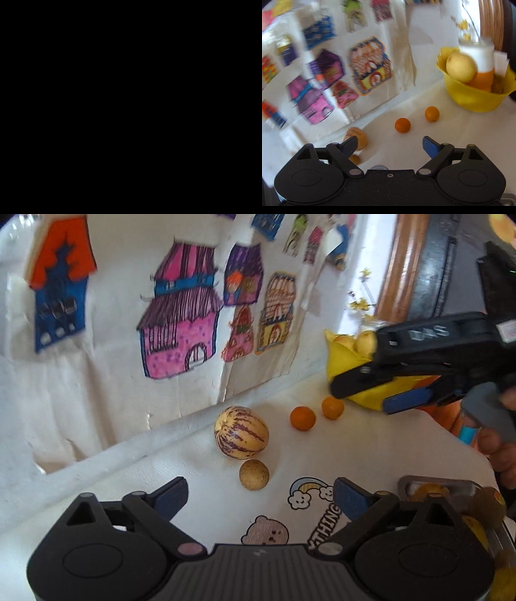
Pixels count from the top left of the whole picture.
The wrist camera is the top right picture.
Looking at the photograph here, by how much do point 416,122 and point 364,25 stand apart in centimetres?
22.7

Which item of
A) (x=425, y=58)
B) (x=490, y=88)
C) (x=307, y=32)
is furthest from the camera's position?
(x=425, y=58)

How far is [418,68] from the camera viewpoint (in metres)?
0.282

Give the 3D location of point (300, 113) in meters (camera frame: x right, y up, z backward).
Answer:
(-0.188, -0.010, -0.196)

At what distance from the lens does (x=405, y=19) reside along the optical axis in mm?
186

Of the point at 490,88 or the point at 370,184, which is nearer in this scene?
the point at 370,184

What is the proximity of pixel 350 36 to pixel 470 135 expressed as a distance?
0.302m

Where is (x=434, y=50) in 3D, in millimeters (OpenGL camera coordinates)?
(116, 155, -266)

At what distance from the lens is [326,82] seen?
189 mm

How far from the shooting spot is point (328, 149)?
7.6 centimetres

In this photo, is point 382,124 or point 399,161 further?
point 382,124

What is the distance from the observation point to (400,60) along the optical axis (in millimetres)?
240

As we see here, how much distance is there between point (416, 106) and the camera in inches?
11.64

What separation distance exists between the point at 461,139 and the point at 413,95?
17.3cm

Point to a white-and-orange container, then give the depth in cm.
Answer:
[482, 63], 16.1 cm

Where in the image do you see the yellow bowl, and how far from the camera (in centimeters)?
[473,98], 18.7 centimeters

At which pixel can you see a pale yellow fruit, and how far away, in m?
(460, 67), 0.162 m

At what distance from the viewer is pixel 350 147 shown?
0.364 ft

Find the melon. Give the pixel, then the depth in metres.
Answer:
(361, 138), 0.230 metres

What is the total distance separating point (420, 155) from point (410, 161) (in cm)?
2.3

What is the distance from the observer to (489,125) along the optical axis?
0.657ft
